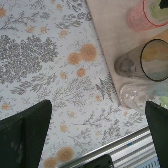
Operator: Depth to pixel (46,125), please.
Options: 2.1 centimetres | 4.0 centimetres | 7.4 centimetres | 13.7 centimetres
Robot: 13.7 centimetres
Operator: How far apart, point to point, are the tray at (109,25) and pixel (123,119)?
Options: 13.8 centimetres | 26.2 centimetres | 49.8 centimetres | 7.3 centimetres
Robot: 26.2 centimetres
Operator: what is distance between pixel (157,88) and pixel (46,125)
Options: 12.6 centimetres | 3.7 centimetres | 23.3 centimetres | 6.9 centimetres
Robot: 23.3 centimetres
